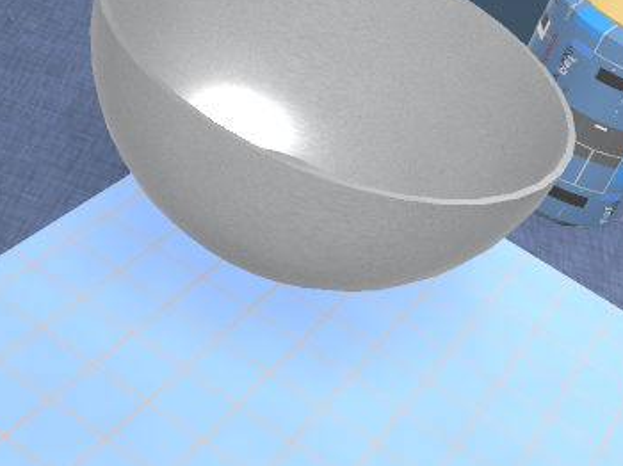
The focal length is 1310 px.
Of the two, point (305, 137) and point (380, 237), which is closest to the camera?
Should be point (380, 237).
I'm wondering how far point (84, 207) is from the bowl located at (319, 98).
Roughly 13.6 cm.
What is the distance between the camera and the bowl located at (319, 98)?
It's roughly 60.5 cm from the lens.
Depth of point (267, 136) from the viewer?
Close to 59.2 cm.
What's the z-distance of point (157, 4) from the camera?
I'd say 55.8 cm.
